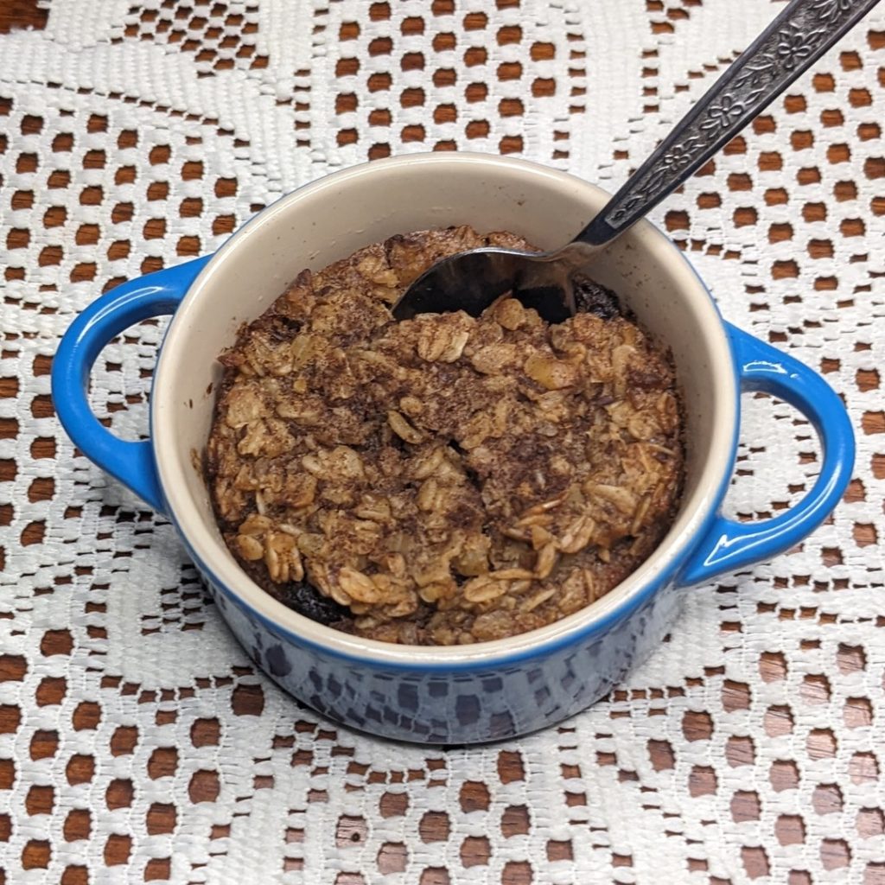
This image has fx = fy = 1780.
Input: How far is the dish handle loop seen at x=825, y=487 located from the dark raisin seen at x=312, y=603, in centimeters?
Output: 9.2 cm
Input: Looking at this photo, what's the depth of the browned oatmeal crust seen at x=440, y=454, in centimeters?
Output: 32.5 cm
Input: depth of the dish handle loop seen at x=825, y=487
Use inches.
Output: 12.1 in
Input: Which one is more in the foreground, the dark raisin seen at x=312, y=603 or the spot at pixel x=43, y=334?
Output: the dark raisin seen at x=312, y=603
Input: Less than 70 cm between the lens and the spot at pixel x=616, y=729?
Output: yes
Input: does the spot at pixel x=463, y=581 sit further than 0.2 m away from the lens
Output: yes
